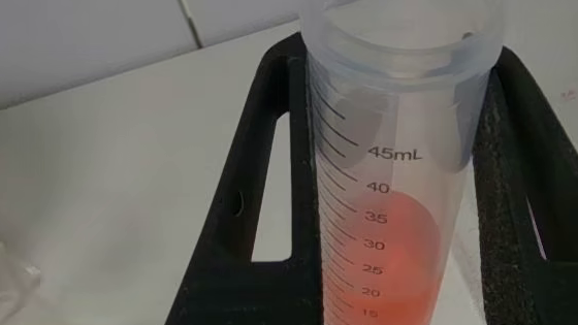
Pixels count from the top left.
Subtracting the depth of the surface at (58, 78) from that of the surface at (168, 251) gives -84 mm.
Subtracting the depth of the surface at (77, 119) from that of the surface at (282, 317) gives -364 mm.
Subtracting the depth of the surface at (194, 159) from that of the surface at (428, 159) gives -290 mm.
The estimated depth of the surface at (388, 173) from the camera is 113 mm.
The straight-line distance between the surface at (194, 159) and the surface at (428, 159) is 300 mm.
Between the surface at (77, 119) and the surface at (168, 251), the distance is 126 mm.
